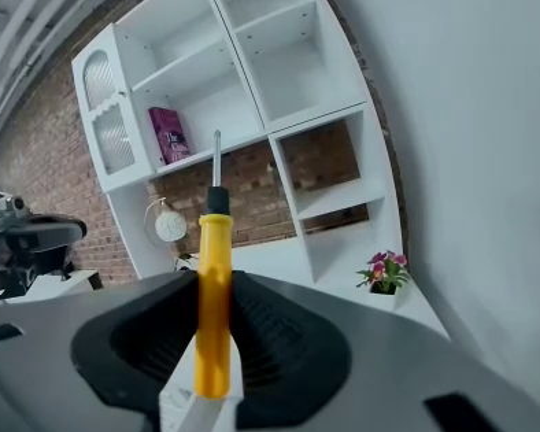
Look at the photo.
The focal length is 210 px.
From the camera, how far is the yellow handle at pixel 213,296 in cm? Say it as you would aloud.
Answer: Eleven centimetres.
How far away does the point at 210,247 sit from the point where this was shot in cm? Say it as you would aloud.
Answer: Eleven centimetres.
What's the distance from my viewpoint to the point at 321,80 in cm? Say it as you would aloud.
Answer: Sixty-nine centimetres.
